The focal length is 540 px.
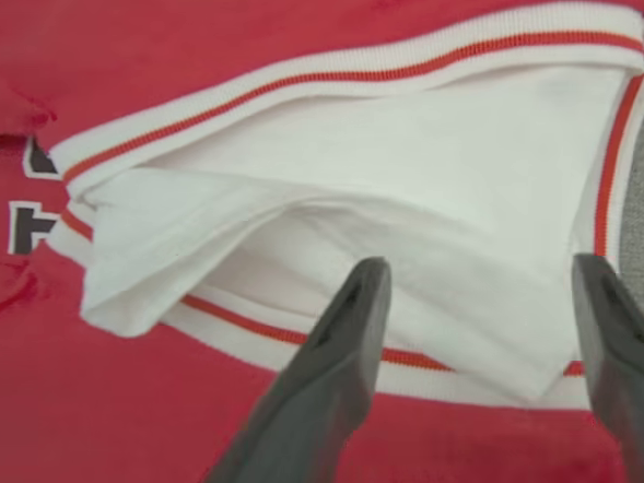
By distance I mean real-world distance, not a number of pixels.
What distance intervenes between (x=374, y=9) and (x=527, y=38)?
4.6 cm

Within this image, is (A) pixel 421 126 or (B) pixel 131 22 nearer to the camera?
(A) pixel 421 126

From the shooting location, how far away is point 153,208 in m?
0.147

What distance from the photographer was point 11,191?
0.194 meters

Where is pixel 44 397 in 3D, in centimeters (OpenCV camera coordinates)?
(-7.7, 4.4, 17.6)

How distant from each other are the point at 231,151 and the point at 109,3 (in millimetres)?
73

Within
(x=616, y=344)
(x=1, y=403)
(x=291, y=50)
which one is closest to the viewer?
(x=616, y=344)

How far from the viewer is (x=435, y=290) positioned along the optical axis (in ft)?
0.417

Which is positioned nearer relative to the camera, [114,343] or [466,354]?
[466,354]

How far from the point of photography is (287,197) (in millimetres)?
133

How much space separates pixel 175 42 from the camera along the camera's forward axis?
173mm

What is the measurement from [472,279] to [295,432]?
6.5 centimetres

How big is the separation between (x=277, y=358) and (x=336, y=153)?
58 mm

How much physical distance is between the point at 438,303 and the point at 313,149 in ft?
0.170

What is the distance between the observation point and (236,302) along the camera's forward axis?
0.508 ft

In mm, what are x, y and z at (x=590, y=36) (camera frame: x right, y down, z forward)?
(64, -50, 118)

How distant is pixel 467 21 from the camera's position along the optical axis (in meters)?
0.133

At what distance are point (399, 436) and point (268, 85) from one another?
99 mm

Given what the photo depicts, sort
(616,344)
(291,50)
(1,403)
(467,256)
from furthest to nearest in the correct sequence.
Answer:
(1,403), (291,50), (467,256), (616,344)

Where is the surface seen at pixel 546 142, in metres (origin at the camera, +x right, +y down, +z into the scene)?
(0.055, -0.025, 0.125)

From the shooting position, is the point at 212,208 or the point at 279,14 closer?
the point at 212,208

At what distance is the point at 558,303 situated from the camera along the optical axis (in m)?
0.120

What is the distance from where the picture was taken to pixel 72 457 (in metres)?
0.171
